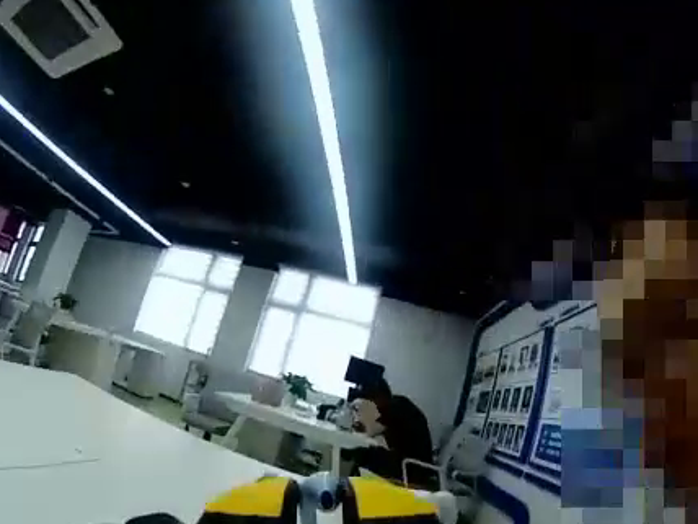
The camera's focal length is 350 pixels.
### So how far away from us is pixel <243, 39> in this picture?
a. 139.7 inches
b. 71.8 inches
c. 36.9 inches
b

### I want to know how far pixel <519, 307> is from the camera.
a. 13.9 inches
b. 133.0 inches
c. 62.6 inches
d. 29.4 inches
b

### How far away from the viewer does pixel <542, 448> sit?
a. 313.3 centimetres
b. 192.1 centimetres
b

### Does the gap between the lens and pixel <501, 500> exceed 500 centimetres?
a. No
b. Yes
a

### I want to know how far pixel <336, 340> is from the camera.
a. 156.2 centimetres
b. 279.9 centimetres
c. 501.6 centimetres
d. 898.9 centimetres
c

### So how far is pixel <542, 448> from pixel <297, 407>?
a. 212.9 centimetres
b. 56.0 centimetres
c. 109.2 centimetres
a

